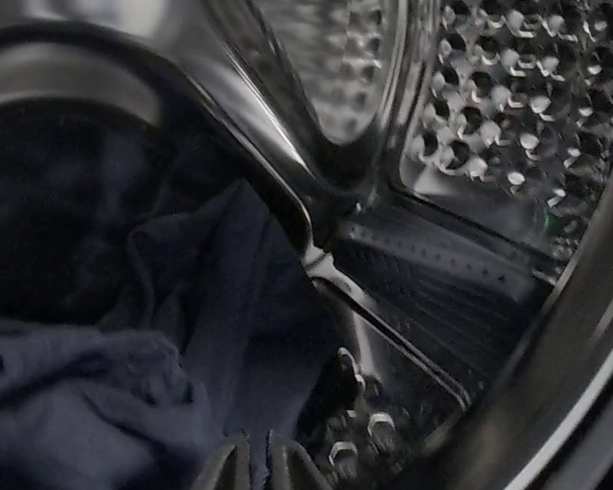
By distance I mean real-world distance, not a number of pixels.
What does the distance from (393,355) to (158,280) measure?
16.0cm

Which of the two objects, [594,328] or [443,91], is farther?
[443,91]

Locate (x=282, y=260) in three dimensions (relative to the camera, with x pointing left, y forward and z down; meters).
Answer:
(0.016, 0.248, 0.010)

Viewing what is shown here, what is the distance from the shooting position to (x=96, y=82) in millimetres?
171

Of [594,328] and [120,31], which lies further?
[120,31]

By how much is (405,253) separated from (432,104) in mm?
143

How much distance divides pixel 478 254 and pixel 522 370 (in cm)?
10.9

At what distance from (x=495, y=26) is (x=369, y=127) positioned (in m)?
0.129

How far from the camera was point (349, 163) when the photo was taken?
314 millimetres

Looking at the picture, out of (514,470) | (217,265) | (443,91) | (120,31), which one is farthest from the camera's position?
(443,91)

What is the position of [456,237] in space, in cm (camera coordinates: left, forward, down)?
(-10.2, 25.3, -0.5)

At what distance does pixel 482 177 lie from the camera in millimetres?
269

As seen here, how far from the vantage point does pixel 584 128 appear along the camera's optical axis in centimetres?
20.7

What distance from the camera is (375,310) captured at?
272mm

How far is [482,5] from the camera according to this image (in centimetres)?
24.7

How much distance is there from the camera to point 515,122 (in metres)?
0.248

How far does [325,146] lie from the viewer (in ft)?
0.958

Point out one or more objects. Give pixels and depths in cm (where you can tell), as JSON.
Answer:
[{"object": "dark blue garment", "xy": [29, 412]}, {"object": "steel drum", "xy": [487, 44], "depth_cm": 25.4}]
